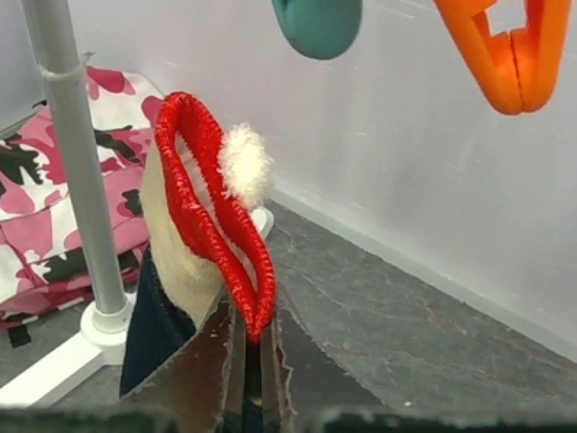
[INFO] range the surface at [435, 80] to the surface at [358, 85] (cm): 7.5
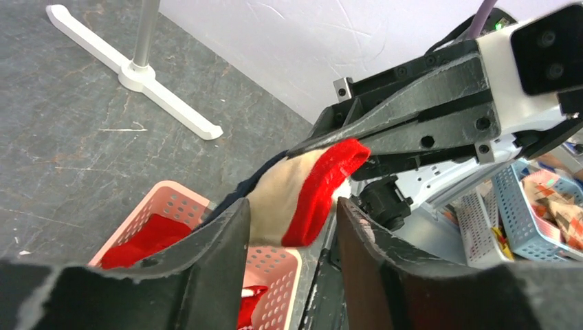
[INFO] range the surface at [465, 89] to the surface at [355, 208] (cm): 10.7
